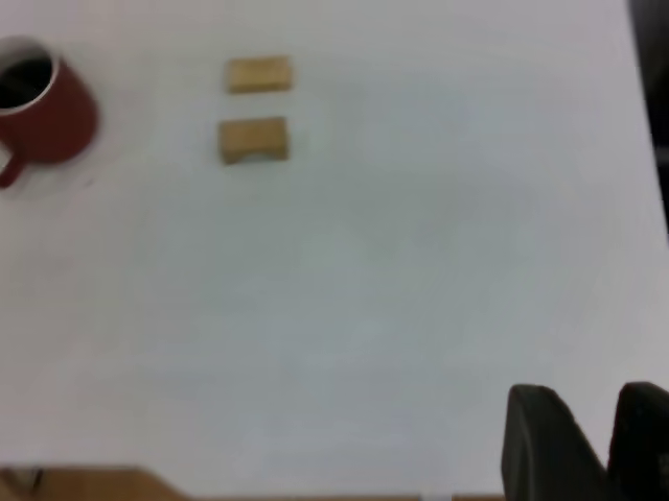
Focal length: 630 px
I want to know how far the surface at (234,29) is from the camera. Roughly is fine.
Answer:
632 mm
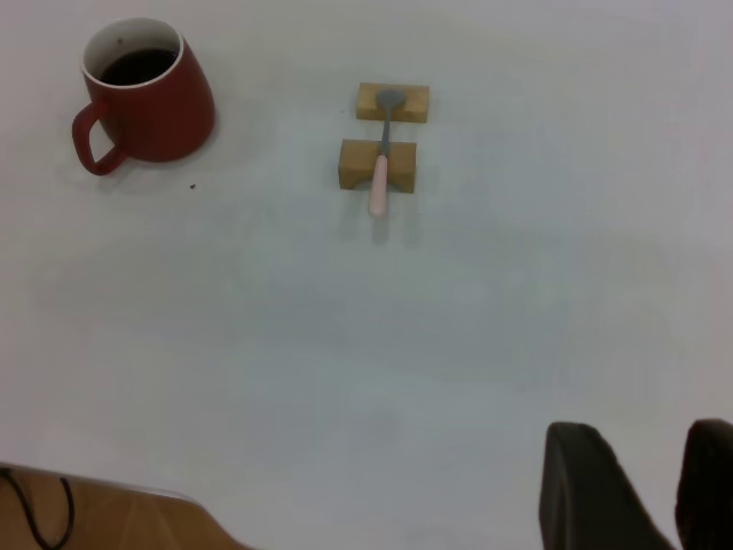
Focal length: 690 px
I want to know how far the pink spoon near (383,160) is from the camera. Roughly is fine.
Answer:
547 mm
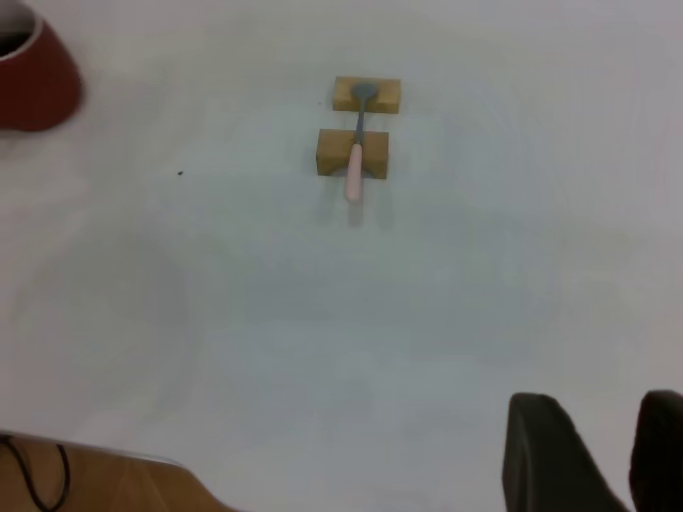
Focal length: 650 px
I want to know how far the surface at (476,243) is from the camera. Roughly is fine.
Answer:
529 mm
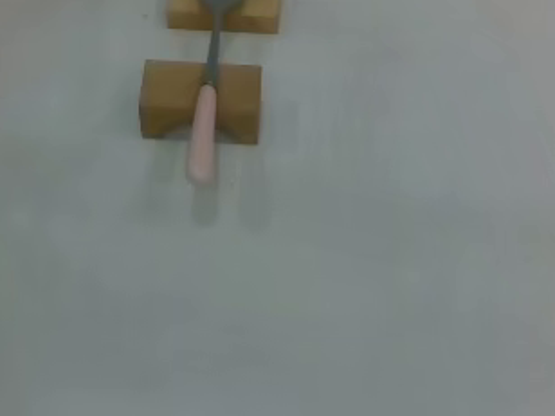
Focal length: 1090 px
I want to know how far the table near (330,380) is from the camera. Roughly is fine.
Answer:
497 mm
